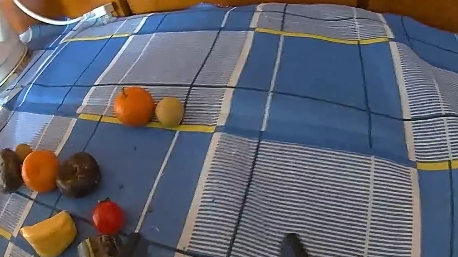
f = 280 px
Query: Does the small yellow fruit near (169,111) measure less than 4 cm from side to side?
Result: Yes
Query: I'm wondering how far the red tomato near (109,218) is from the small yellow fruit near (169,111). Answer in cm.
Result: 10.9 cm
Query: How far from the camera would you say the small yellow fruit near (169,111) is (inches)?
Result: 9.8 in
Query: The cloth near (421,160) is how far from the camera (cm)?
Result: 18.9 cm
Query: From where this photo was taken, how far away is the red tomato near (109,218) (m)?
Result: 0.200 m
